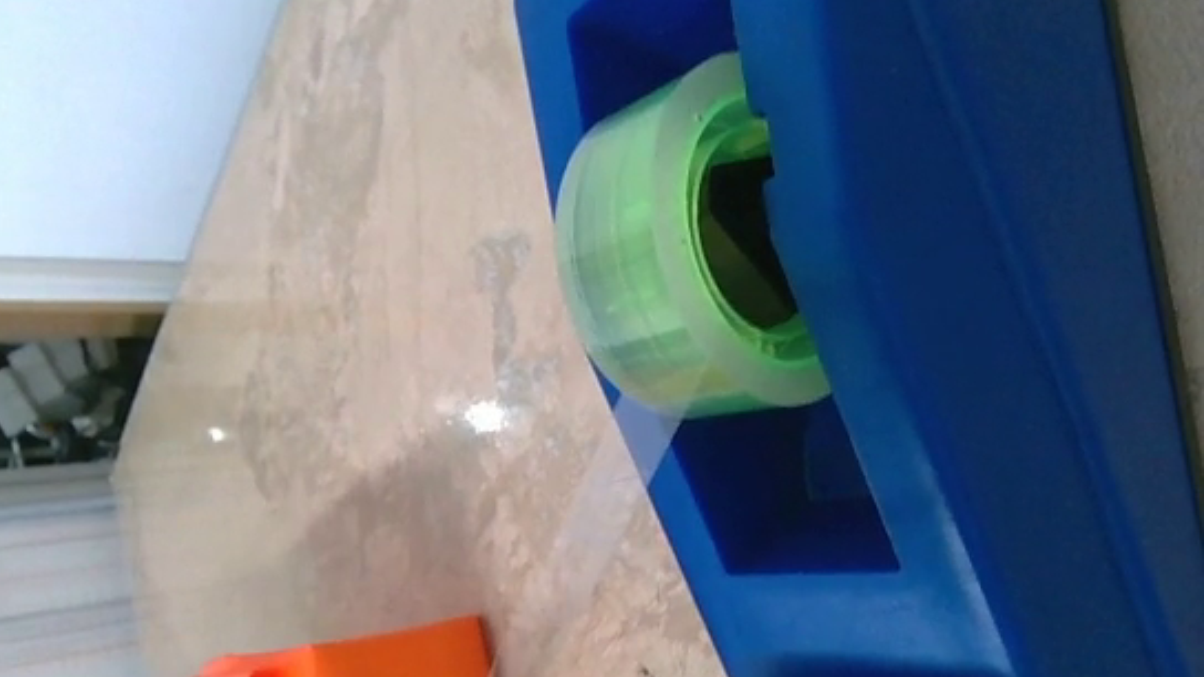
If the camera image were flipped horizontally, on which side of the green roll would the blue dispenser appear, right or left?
left

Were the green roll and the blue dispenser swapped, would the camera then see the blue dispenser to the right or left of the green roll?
left

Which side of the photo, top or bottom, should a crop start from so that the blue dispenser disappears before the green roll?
bottom

